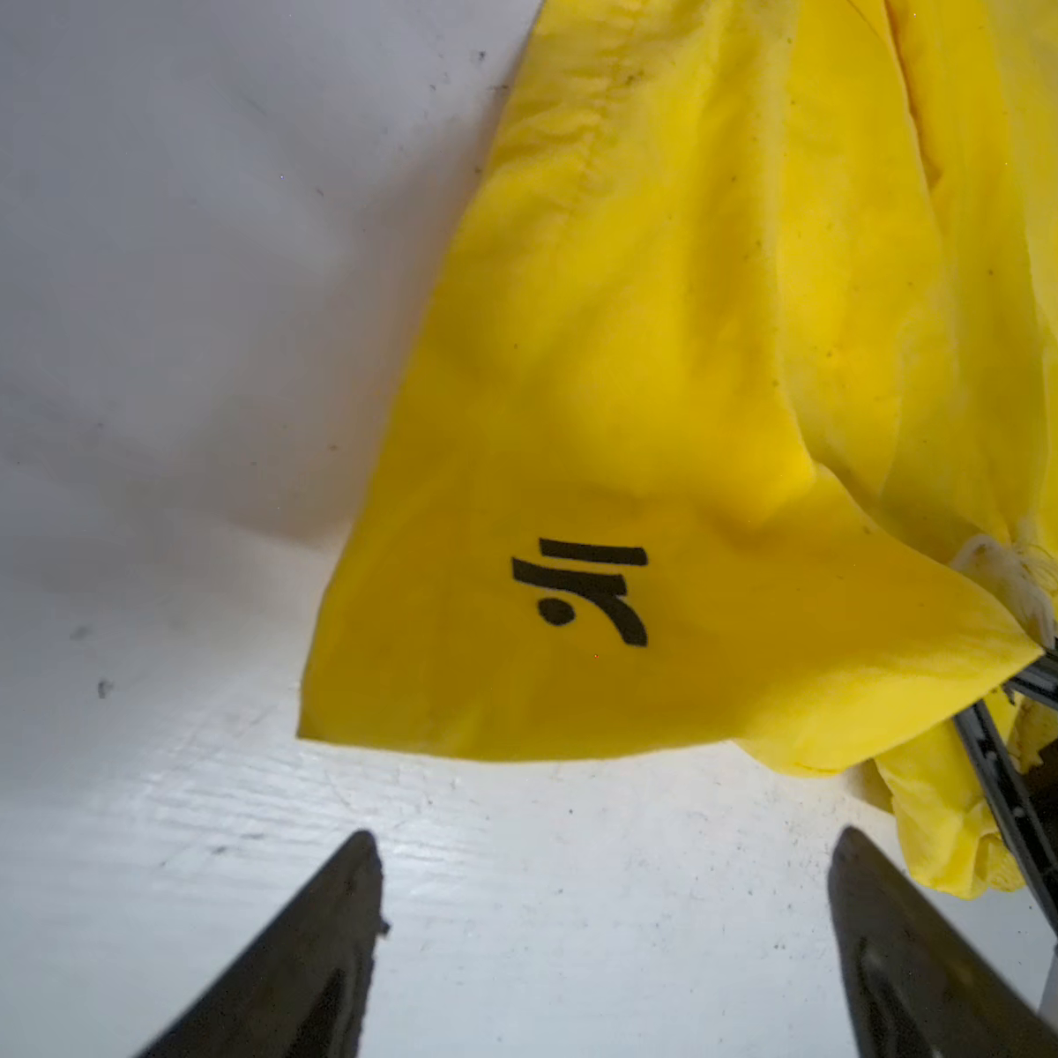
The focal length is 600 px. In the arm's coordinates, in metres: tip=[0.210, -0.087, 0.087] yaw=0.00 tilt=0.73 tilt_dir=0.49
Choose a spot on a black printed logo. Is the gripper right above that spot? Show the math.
Black printed logo: pixel (602, 589)
Spot straight below the gripper: (409, 689)
Error right in the image ≈ 0.027 m
Error up in the image ≈ 0.029 m
Image right, in the arm's axes = (cos(yaw), sin(yaw)) = (cos(0.00), sin(0.00)) = (1.000, 0.000)
Image up, in the arm's axes = (-sin(yaw), cos(yaw)) = (0.000, 1.000)
Move = error right · image right + error up · image up = 0.027 · (1.000, 0.000) + 0.029 · (0.000, 1.000) = (0.027, 0.029) m
Target = tip + move = (0.210, -0.087) + (0.027, 0.029) = (0.237, -0.058) m
Length of the move = √(0.027² + 0.029²) = 0.040 m
Lined up (within 0.02 m)? 0.040 ≥ 0.02, so no
